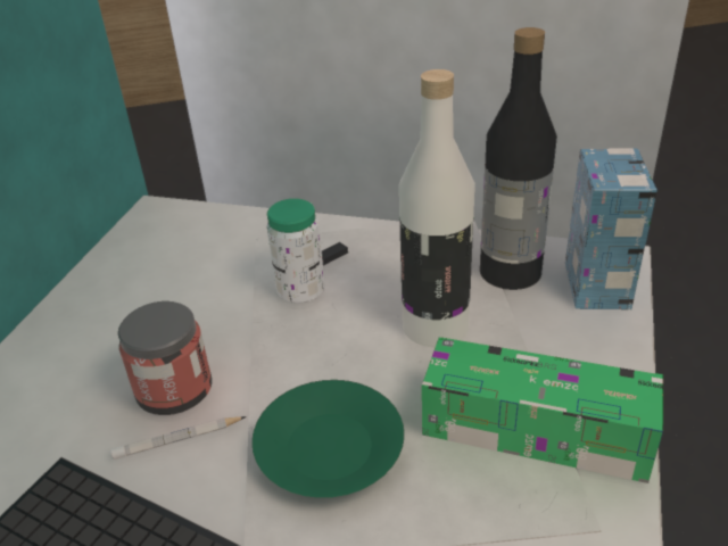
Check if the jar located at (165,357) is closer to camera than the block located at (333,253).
Yes.
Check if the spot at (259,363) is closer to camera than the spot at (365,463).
No.
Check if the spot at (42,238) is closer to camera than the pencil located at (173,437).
No.
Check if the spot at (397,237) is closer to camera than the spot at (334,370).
No.
